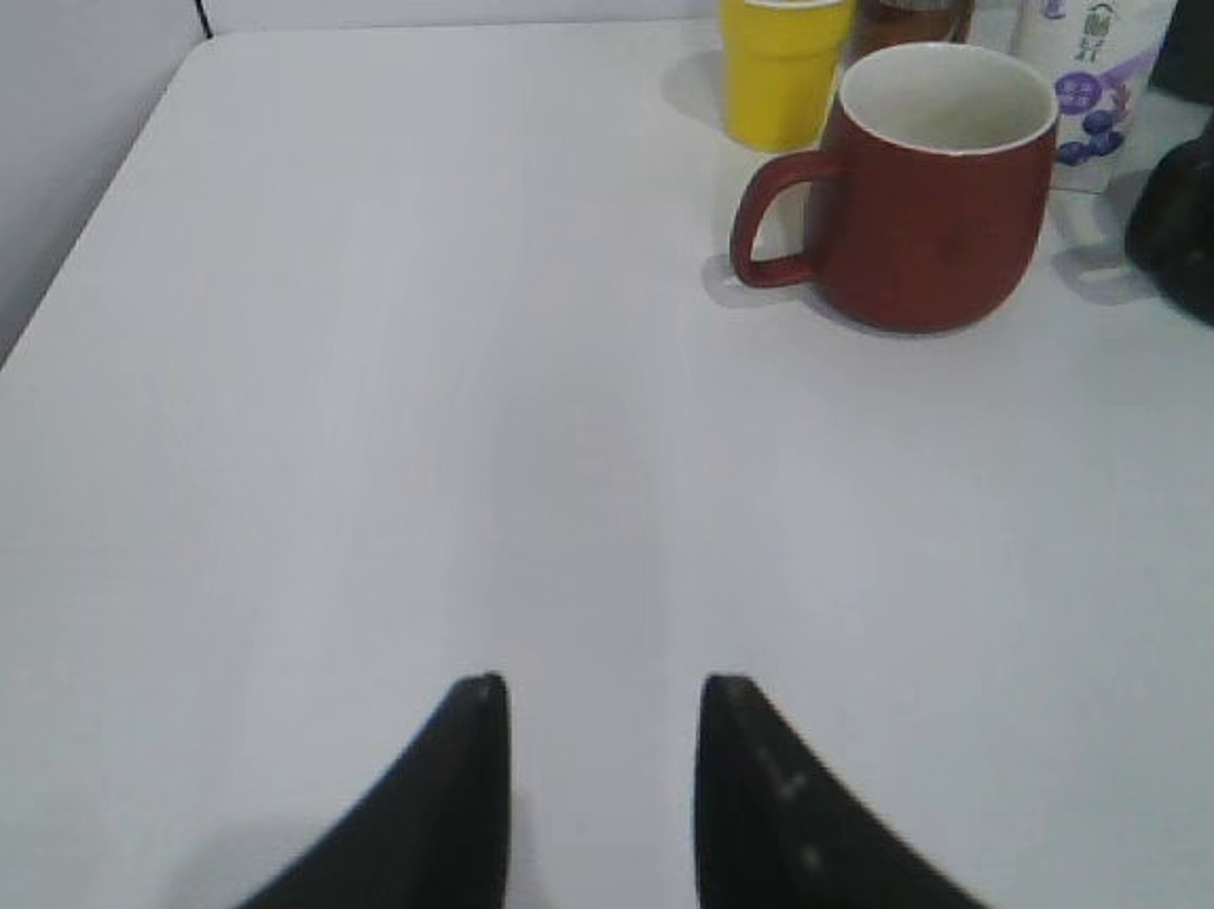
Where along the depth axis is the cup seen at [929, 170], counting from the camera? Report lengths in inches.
Estimated at 14.4in.

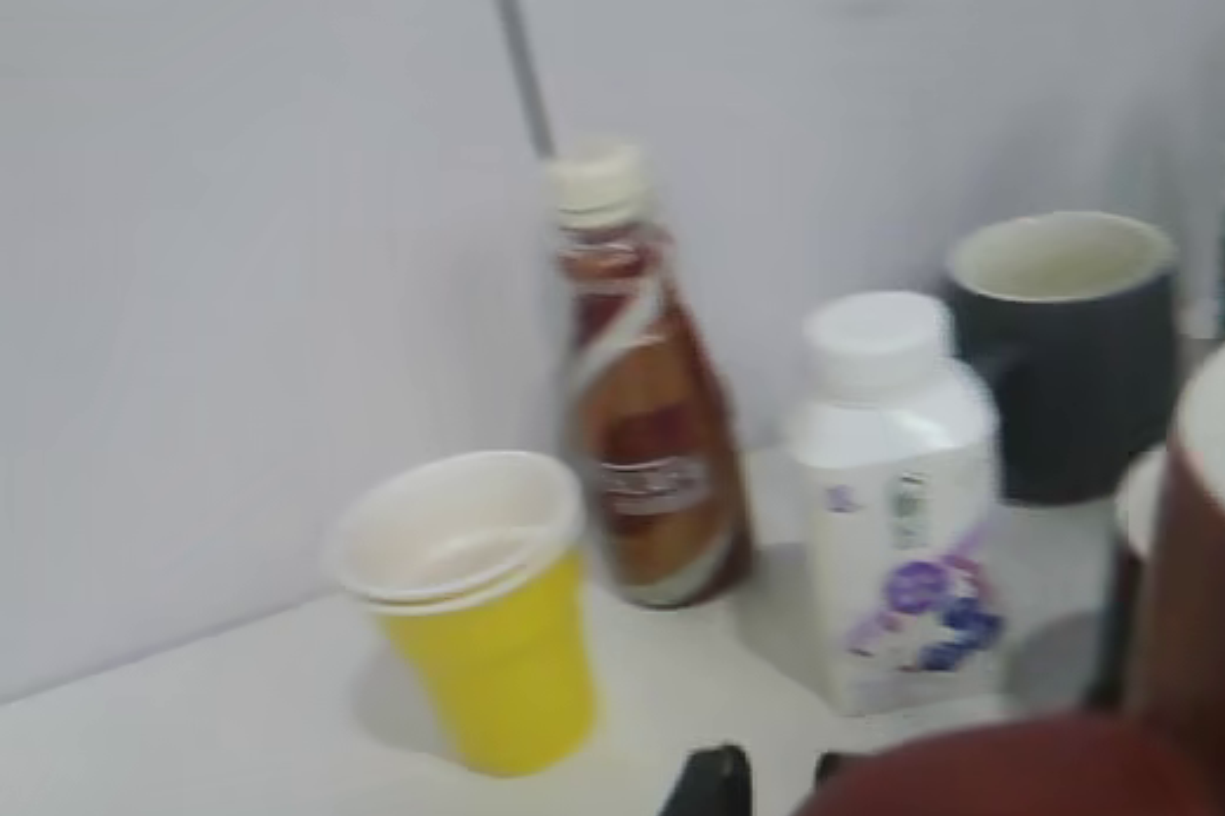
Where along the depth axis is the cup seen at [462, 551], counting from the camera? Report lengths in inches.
Estimated at 14.5in.

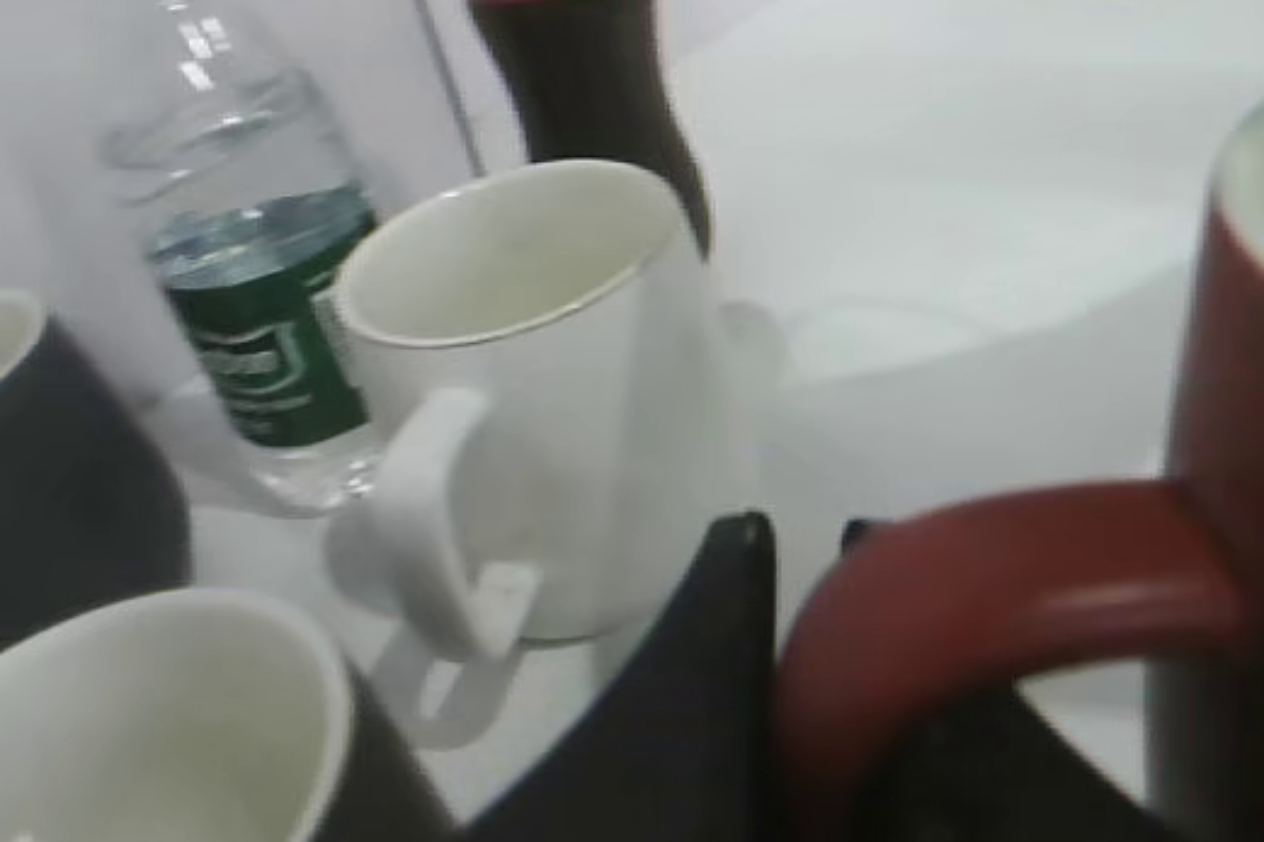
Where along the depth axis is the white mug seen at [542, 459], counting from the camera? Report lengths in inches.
Estimated at 10.2in.

